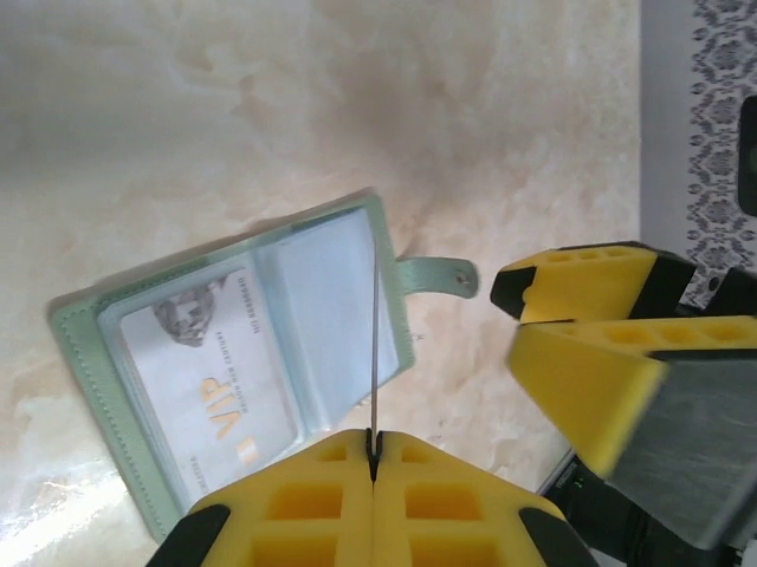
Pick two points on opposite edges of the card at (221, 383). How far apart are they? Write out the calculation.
True size ~ 5.8 cm
Endpoints: (146, 414), (280, 360)
Size in pixels = sqrt((280 - 146)**2 + (414 - 360)**2) = 144 px
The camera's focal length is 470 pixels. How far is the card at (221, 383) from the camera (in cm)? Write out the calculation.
Depth = focal length * true size / size in pixels = 470 * 5.8 / 144 = 18.9 cm
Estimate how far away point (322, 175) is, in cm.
22.6
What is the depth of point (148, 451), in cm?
17.2
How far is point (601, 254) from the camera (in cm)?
18.9
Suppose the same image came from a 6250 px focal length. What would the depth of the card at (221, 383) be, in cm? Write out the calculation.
Depth = focal length * true size / size in pixels = 6250 * 5.8 / 144 = 251.7 cm
